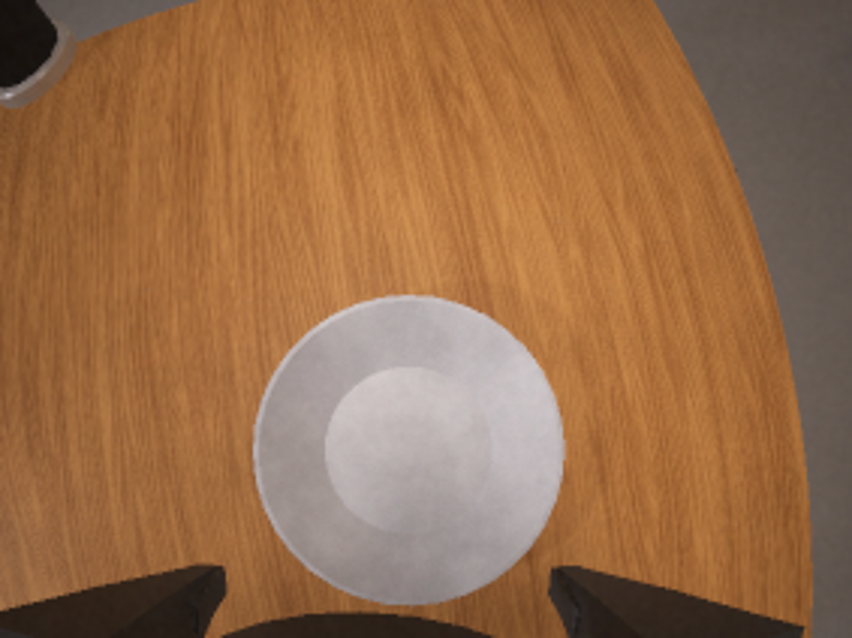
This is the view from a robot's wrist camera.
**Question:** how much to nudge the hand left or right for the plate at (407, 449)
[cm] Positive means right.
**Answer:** 0.7

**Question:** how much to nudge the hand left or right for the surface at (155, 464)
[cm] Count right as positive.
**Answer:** -14.7

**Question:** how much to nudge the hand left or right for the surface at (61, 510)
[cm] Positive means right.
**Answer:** -22.1

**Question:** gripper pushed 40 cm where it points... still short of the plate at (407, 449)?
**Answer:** nope

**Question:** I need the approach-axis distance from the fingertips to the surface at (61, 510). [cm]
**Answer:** 14.8

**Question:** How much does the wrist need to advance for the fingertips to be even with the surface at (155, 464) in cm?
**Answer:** 15.6

